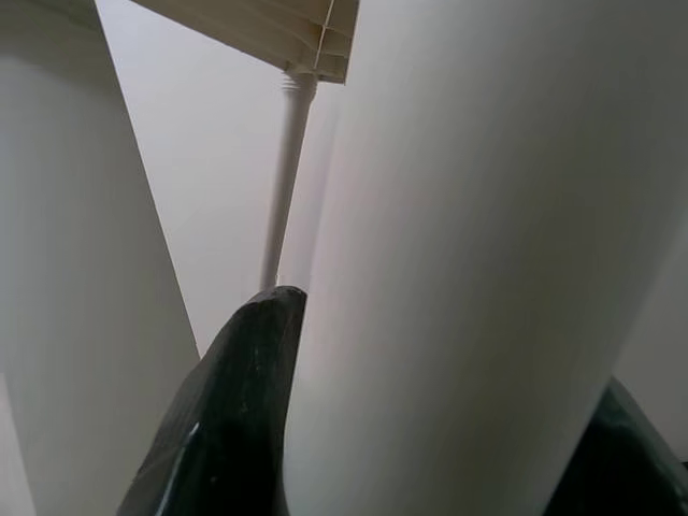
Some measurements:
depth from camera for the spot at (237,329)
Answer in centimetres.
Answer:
about 7.1 centimetres
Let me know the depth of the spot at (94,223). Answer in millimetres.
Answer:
about 891 millimetres
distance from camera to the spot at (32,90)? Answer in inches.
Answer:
about 33.5 inches
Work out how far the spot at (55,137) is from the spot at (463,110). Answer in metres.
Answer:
about 1.035 metres
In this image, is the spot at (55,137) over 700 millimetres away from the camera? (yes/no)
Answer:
yes
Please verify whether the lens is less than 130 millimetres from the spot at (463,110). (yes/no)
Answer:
yes
